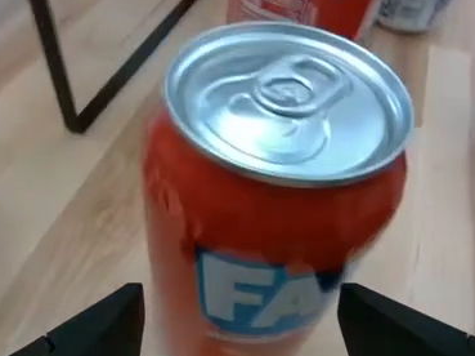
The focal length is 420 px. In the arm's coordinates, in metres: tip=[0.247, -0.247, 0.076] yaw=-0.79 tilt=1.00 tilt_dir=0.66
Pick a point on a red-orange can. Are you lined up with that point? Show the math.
Red-orange can: pixel (277, 187)
Where the gripper would land, going straight down: (241, 301)
Gap right in the picture ≈ -0.001 m
Gap up in the picture ≈ 0.007 m
Picture right, in the arm's axes = (cos(yaw), sin(yaw)) = (cos(-0.79), sin(-0.79)) = (0.704, -0.710)
Picture up, in the arm's axes = (-sin(yaw), cos(yaw)) = (0.710, 0.704)
Move = gap right × picture right + gap up × picture up = -0.001 × (0.704, -0.710) + 0.007 × (0.710, 0.704) = (0.004, 0.006) m
Target = tip + move = (0.247, -0.247) + (0.004, 0.006) = (0.251, -0.241) m
Distance to move = √(0.004² + 0.006²) = 0.007 m
Lined up (within 0.02 m)? 0.007 < 0.02, so yes
